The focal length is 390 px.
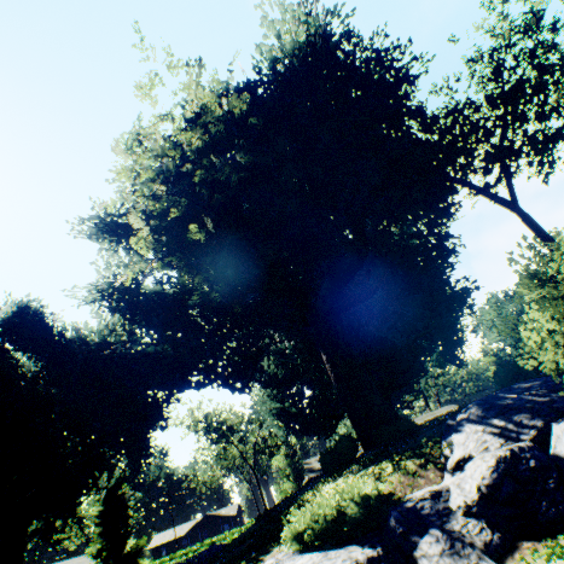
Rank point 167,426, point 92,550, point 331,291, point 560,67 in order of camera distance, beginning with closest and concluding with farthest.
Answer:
point 560,67 → point 331,291 → point 167,426 → point 92,550

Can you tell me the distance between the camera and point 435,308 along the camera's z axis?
126ft

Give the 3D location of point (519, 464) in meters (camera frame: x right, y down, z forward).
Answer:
(5.39, 4.12, 8.65)

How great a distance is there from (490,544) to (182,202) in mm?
22993

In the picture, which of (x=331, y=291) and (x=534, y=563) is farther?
(x=331, y=291)

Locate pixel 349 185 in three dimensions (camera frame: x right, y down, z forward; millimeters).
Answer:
(4043, -5758, 22968)

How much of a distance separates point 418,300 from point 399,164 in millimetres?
17126

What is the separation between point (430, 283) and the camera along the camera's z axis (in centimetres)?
3390

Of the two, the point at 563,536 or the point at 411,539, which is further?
the point at 411,539

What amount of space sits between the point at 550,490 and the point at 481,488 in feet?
4.39

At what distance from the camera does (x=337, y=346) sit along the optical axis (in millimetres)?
27954

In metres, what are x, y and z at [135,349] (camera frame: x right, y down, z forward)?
(-11.52, 5.33, 30.68)

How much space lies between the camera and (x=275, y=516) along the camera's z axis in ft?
51.6

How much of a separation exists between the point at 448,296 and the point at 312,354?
13616mm

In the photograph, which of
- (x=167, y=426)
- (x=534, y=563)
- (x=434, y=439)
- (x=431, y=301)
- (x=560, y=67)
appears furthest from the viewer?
(x=431, y=301)

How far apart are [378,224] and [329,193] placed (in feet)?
26.4

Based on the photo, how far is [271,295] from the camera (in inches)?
954

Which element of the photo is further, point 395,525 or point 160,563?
point 160,563

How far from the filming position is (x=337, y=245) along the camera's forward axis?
27.3 meters

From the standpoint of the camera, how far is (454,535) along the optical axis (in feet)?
26.8

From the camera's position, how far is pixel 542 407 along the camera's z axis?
10134mm

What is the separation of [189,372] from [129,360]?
23.4ft

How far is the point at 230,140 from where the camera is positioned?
71.5ft
